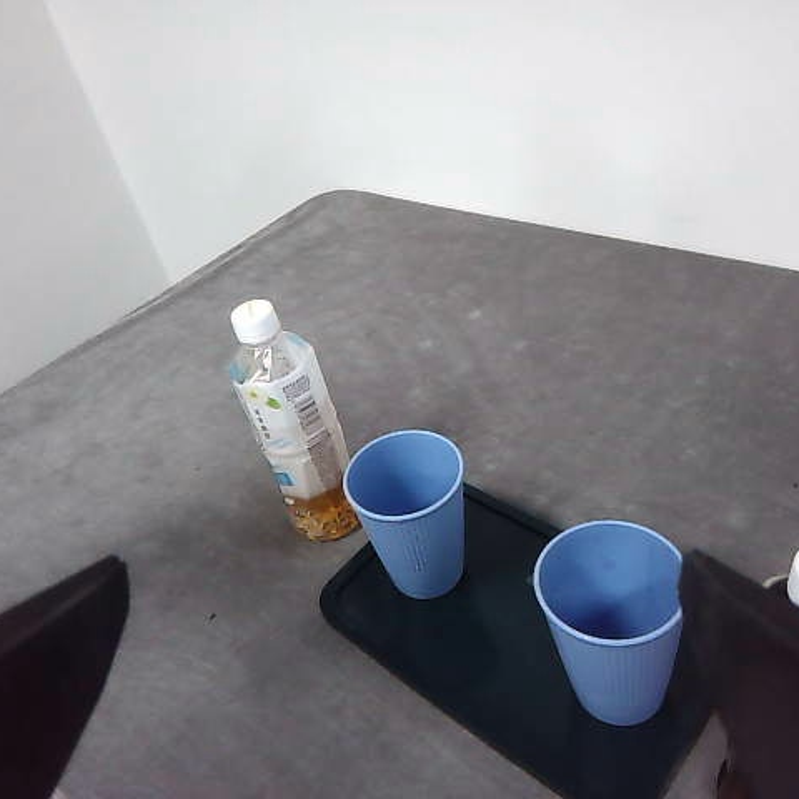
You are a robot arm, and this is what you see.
If a wipe transition reveals the image starting from the right edge, is the gripper revealed before or after the pale bottle at x=287, y=425?
Answer:
before
Would a small leftward shift of the gripper, as seen by the wrist camera, take it toward or away from the pale bottle at x=287, y=425?
Answer:
toward
